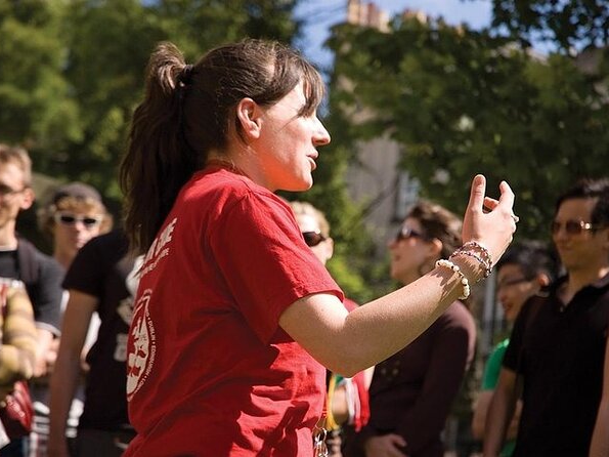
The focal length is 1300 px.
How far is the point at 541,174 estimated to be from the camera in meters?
6.63

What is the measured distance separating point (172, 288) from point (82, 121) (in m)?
25.1

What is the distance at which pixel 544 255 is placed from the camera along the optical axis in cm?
707

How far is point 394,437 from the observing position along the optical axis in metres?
5.96

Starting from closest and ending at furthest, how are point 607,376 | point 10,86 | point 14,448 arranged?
1. point 607,376
2. point 14,448
3. point 10,86

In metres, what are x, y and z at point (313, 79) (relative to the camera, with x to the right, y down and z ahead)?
(0.02, -0.36, 3.10)

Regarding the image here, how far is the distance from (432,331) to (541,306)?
2.29 ft

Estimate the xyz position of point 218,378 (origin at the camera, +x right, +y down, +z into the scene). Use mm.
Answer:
(-180, 314, 2728)

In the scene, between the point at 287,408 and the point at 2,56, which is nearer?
the point at 287,408

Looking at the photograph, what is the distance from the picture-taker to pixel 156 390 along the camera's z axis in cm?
281

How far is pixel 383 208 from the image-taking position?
3324cm

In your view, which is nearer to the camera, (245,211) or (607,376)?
(245,211)

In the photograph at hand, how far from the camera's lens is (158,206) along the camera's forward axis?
3.23m

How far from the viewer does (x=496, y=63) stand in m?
7.06

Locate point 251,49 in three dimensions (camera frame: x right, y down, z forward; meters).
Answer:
(-0.13, -0.42, 3.10)

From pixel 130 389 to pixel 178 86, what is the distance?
0.74m

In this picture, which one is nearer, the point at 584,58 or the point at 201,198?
the point at 201,198

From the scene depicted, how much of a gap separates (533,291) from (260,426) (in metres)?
4.50

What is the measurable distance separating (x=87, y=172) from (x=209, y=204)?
85.3 feet

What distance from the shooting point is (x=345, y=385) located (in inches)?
215

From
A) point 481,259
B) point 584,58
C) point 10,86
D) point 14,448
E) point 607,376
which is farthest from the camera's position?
point 10,86

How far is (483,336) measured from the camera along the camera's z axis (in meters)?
24.6

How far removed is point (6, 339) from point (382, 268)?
2266cm
